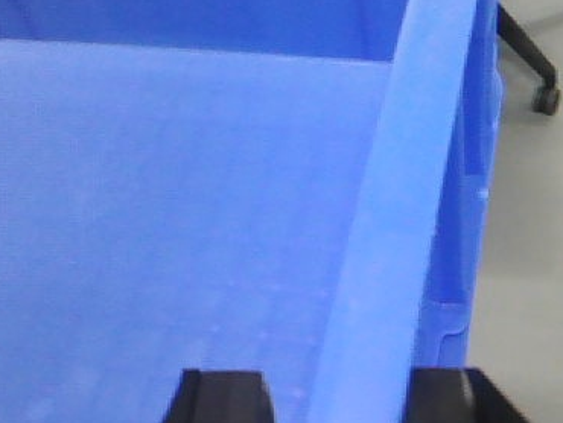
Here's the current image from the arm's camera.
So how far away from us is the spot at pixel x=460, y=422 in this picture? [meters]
0.100 meters
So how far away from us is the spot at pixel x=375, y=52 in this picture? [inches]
14.2 inches
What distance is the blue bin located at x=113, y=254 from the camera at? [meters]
0.340 meters
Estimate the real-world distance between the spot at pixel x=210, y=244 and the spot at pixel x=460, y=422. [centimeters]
24.1 centimeters
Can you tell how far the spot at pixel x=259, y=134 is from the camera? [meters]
0.360 meters
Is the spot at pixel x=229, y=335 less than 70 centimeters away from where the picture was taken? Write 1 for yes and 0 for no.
1
